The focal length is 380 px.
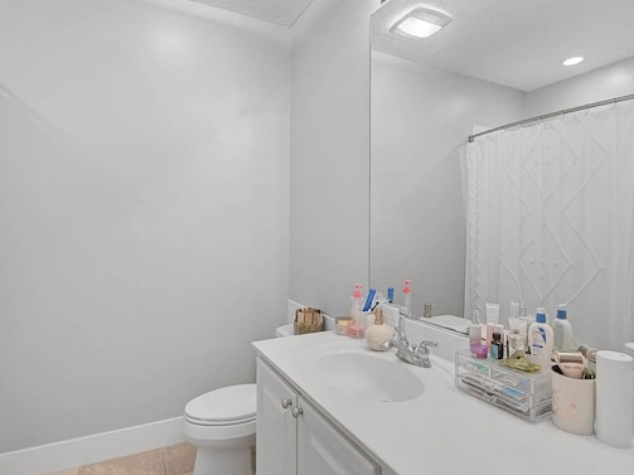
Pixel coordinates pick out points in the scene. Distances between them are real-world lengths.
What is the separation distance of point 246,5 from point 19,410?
2.52 metres

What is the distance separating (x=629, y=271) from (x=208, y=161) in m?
2.05

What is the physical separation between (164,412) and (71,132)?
163cm

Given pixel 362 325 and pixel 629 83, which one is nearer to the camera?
pixel 629 83

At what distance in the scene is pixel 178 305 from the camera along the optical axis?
2248 millimetres

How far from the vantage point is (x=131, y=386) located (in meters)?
2.14

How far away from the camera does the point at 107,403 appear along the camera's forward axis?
2.09 meters

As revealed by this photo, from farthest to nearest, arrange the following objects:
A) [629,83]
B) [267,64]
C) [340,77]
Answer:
1. [267,64]
2. [340,77]
3. [629,83]

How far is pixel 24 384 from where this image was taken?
6.27 ft

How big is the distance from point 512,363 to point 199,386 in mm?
1859

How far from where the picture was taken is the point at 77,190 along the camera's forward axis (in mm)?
2007

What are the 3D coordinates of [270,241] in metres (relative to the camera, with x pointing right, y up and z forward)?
(-0.31, -0.02, 2.50)

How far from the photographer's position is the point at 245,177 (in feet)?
7.91

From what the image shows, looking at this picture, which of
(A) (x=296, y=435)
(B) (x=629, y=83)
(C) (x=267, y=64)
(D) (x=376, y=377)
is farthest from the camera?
(C) (x=267, y=64)

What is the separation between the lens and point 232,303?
239cm

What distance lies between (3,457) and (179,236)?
1.35 m

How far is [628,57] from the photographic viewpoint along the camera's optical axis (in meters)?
0.93

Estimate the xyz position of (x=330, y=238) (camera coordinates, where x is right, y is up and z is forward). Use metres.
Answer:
(0.08, -0.01, 2.11)

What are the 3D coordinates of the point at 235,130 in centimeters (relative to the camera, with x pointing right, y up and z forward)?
(-52, 68, 238)

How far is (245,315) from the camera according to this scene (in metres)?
2.43

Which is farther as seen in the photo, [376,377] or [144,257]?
[144,257]

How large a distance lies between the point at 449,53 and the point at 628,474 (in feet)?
4.48

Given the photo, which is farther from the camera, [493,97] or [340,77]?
[340,77]
